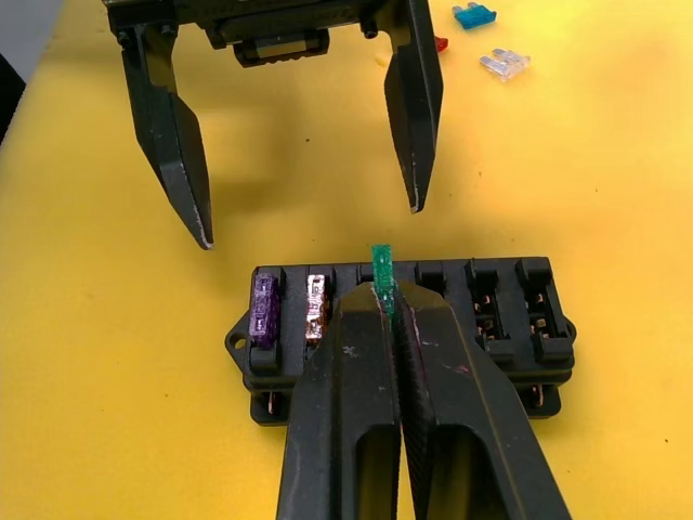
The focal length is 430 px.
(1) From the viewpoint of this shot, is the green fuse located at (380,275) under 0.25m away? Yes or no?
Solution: yes
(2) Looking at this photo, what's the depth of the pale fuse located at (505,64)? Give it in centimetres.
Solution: ~21.0cm
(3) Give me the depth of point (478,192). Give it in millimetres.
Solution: ~178mm
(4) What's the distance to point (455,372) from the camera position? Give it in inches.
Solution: ~2.6in
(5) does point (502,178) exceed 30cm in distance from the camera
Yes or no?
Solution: no
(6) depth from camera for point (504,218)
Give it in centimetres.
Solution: ~17.1cm
